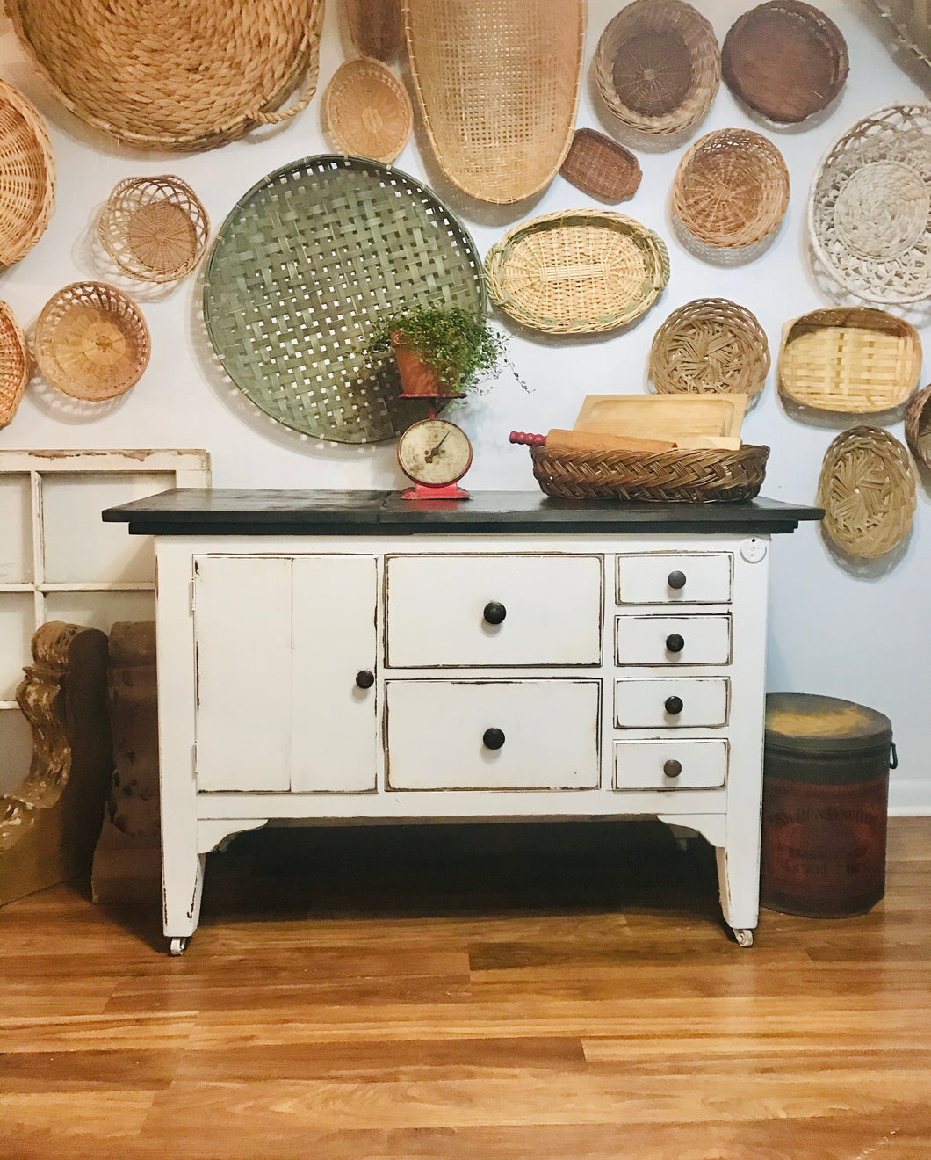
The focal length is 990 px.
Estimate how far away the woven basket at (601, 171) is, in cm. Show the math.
Endpoints: (568, 151), (638, 186)
Actual size: about 19.6 cm
Size in the image = sqrt((638 - 568)^2 + (186 - 151)^2) = 78 px
Distance from the camera = focal length * actual size / size in the image = 990 * 19.6 / 78 = 248.8 cm
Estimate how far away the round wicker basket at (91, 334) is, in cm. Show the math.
Endpoints: (91, 281), (91, 401)
Actual size: about 30.0 cm
Size in the image = 401 - 281 = 120 px
Distance from the camera = focal length * actual size / size in the image = 990 * 30.0 / 120 = 247.5 cm
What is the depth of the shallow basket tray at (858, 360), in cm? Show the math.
Endpoints: (777, 360), (922, 360)
Actual size: about 37.4 cm
Size in the image = 922 - 777 = 145 px
Distance from the camera = focal length * actual size / size in the image = 990 * 37.4 / 145 = 255.4 cm
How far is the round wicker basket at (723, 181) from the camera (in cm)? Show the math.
Endpoints: (731, 128), (731, 248)
Actual size: about 30.4 cm
Size in the image = 248 - 128 = 120 px
Distance from the camera = focal length * actual size / size in the image = 990 * 30.4 / 120 = 250.8 cm
